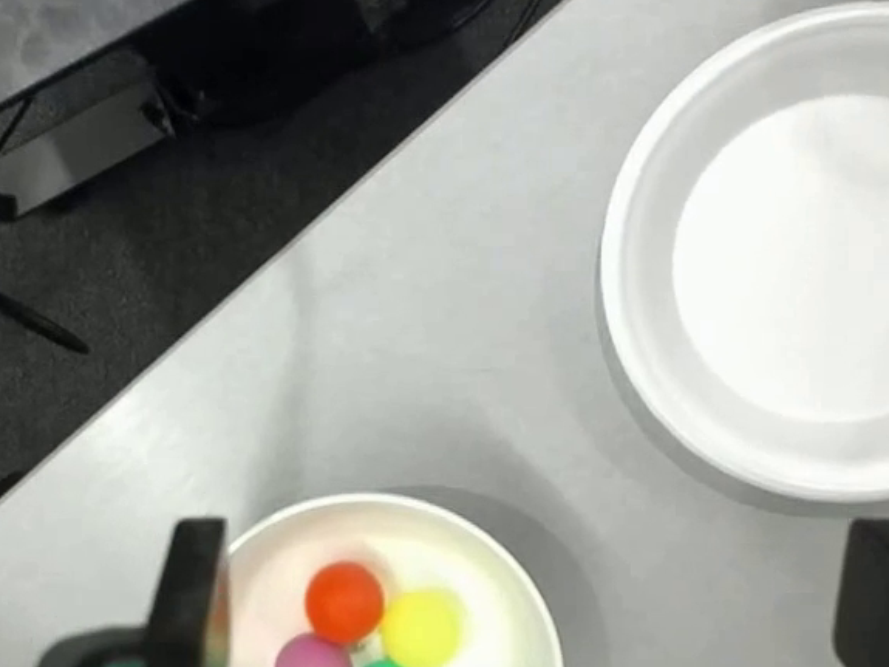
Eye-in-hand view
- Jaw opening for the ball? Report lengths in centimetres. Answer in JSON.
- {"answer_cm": 4.0}
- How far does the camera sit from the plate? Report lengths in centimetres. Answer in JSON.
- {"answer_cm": 52.9}
